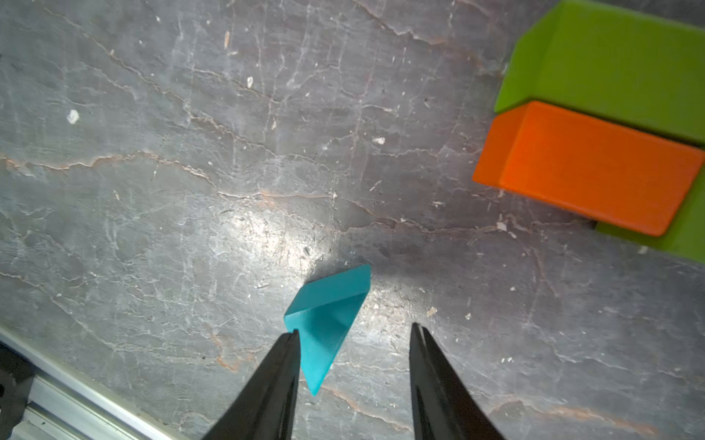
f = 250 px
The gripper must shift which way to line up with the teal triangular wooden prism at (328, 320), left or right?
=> left
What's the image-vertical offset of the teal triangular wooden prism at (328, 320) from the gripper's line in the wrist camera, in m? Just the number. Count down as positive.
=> -0.002
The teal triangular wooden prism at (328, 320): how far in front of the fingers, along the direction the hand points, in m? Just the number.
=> 0.014
